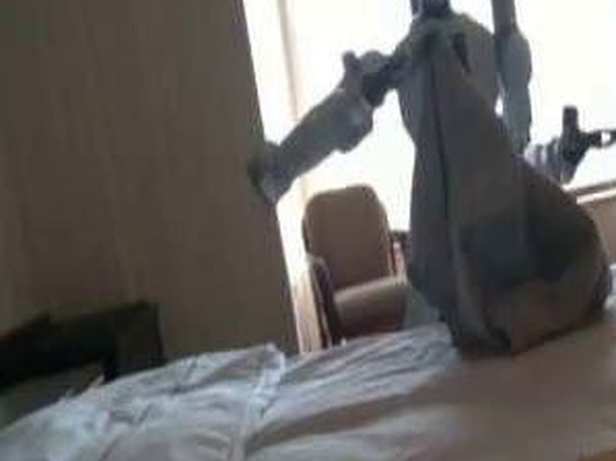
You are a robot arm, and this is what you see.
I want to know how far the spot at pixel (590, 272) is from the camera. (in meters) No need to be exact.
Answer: 1.30m
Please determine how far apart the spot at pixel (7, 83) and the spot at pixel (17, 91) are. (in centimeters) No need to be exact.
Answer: 5cm
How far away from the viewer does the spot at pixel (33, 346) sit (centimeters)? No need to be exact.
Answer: 278cm
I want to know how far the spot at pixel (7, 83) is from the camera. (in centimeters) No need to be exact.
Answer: 342cm
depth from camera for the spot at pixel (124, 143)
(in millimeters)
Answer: 3475mm
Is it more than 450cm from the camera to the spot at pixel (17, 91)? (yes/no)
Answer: no
